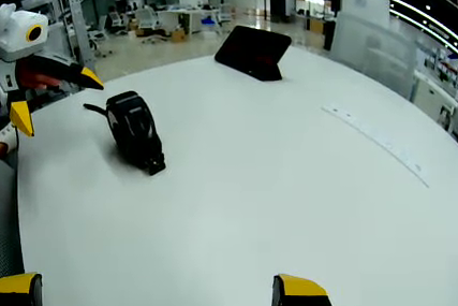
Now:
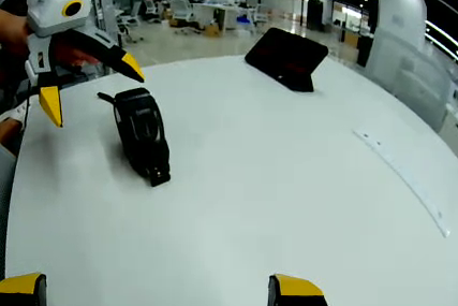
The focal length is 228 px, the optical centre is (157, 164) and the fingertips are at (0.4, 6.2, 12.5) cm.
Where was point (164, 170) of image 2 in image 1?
[159, 160]
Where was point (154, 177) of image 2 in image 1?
[152, 167]
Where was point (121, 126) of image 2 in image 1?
[116, 126]
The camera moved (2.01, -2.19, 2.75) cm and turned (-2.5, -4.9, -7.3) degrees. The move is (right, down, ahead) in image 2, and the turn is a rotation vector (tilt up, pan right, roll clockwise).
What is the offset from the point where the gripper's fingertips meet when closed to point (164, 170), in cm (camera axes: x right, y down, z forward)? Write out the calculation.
In image 1: (159, 160)
Lens distortion: small
With the camera's turn undone = (159, 160) rotated by (2.5, 4.9, 7.3) degrees = (180, 152)
Disparity in y = 152 - 170 = -18 px
Pixels from centre = 152 - 164 = -12 px
Depth = (focal length · move down - pixels from centre · move ahead) / disparity = (228 · (-2.19) - (-12) · 2.75) / (-18) = (-499.32 - (-33)) / (-18) = -466.32 / (-18) = 25.9 cm
Right of the camera = (x - centre x) · depth / focal length = (164 - 157) · 25.9 / 228 = 0.8 cm
Down from the camera = (y - centre y) · depth / focal length = (170 - 164) · 25.9 / 228 = 0.7 cm
Offset = (right, down, depth) - fingertips = (0.8, 0.7, 25.9) - (0.4, 6.2, 12.5) = (0.4, -5.5, 13.4) cm
Between the fingers? no
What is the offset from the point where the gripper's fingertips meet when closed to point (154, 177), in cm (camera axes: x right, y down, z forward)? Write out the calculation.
In image 1: (152, 167)
Lens distortion: small
With the camera's turn undone = (152, 167) rotated by (2.5, 4.9, 7.3) degrees = (172, 158)
Disparity in y = 158 - 177 = -19 px
Pixels from centre = 158 - 164 = -6 px
Depth = (focal length · move down - pixels from centre · move ahead) / disparity = (228 · (-2.19) - (-6) · 2.75) / (-19) = (-499.32 - (-16.5)) / (-19) = -482.82 / (-19) = 25.4 cm
Right of the camera = (x - centre x) · depth / focal length = (154 - 157) · 25.4 / 228 = -0.3 cm
Down from the camera = (y - centre y) · depth / focal length = (177 - 164) · 25.4 / 228 = 1.4 cm
Offset = (right, down, depth) - fingertips = (-0.3, 1.4, 25.4) - (0.4, 6.2, 12.5) = (-0.7, -4.8, 12.9) cm
Between the fingers? no
